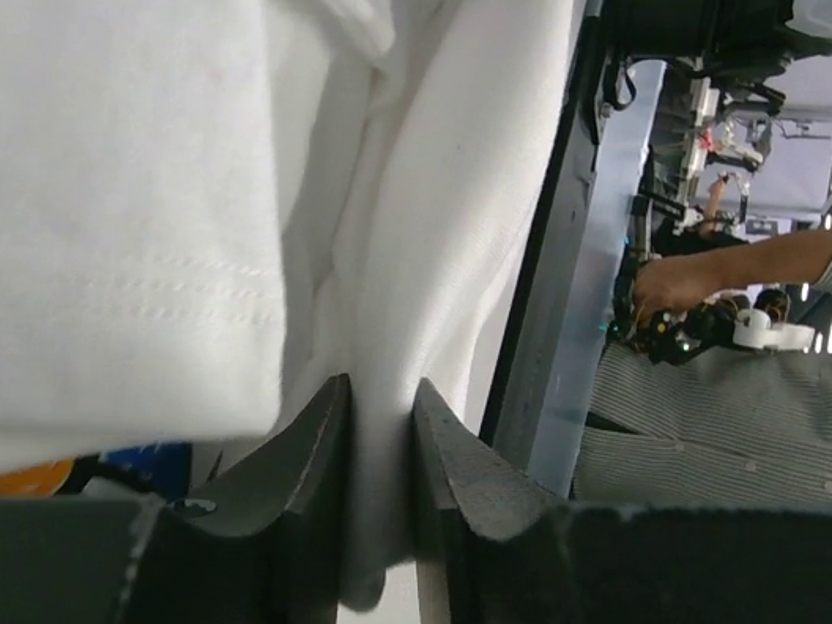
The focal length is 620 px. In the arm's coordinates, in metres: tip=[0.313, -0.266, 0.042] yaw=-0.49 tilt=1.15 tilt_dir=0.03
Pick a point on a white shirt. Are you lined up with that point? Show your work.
White shirt: pixel (459, 216)
Where the gripper would land if it went straight down: (293, 376)
Offset right in the picture ≈ 0.014 m
Offset up in the picture ≈ 0.042 m
Picture right, in the arm's axes = (cos(yaw), sin(yaw)) = (cos(-0.49), sin(-0.49)) = (0.882, -0.471)
Picture up, in the arm's axes = (-sin(yaw), cos(yaw)) = (0.471, 0.882)
Move = offset right · picture right + offset up · picture up = 0.014 · (0.882, -0.471) + 0.042 · (0.471, 0.882) = (0.032, 0.030) m
Goal = tip + move = (0.313, -0.266) + (0.032, 0.030) = (0.345, -0.236) m
Distance to move = √(0.032² + 0.030²) = 0.044 m
Lined up (within 0.02 m)? 0.044 ≥ 0.02, so no
